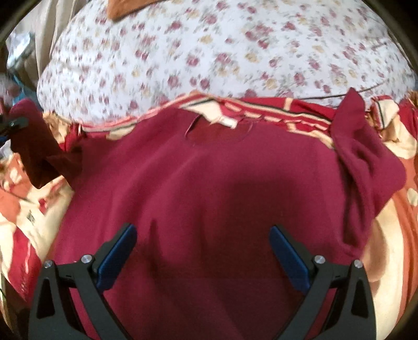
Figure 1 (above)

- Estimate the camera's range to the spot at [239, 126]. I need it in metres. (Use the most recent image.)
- 0.250 m.
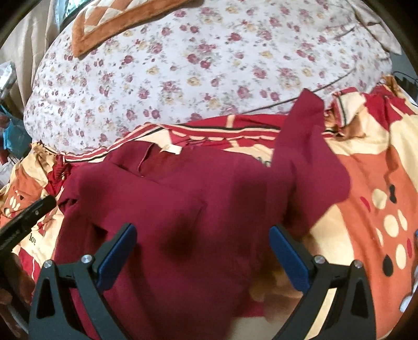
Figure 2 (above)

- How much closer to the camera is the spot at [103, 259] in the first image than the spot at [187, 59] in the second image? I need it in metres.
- 0.203 m.
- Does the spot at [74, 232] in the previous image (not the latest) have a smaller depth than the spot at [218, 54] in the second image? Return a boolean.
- True
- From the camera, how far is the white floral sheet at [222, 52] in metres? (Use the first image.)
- 0.243 m.
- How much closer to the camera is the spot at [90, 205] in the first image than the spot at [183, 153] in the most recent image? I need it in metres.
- 0.128 m.
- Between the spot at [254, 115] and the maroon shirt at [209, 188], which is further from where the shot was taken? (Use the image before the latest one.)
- The spot at [254, 115].
